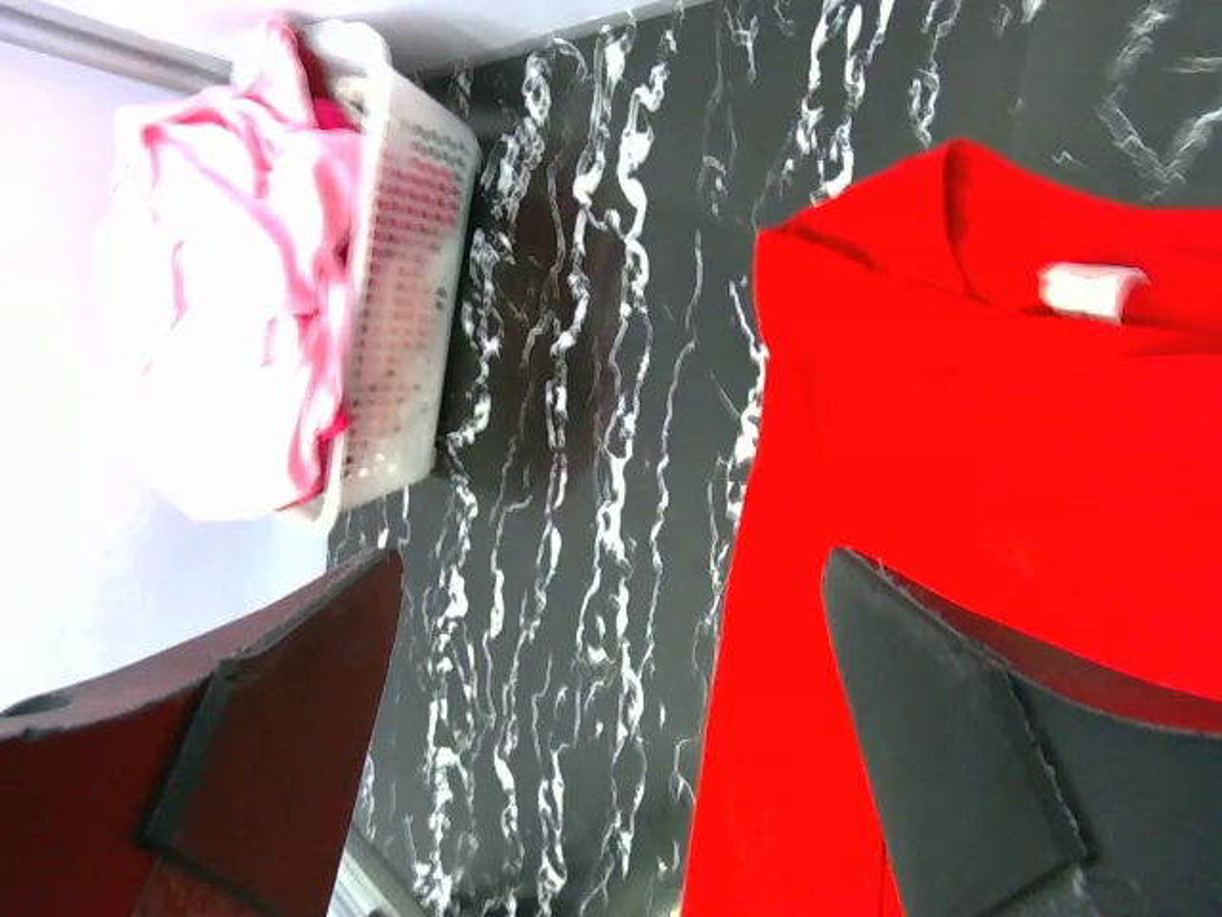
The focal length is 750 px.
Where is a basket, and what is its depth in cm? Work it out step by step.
Location: (422, 153)
Edges: (373, 500), (395, 72)
Apparent size = √((395 − 373)² + (500 − 72)²) = 429 px
True size ≈ 29.1 cm
Depth = focal length × true size / apparent size = 750 × 29.1 / 429 = 50.9 cm
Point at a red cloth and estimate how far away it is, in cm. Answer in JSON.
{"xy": [1020, 453], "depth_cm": 29.9}
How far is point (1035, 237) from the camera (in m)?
0.293
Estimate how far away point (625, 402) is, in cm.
46.1
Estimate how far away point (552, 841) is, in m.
0.524
